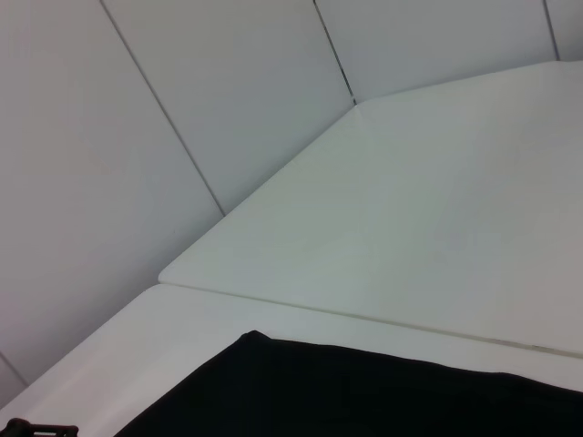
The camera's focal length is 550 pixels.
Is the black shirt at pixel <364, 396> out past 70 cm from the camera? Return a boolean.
False

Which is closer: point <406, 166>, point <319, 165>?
Point <406, 166>.

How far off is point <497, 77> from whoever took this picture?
Approx. 92.3 cm.

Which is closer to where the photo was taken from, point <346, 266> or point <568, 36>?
Point <346, 266>.

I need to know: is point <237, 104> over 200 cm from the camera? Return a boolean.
False

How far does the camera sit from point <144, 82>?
Approx. 87.4 cm.

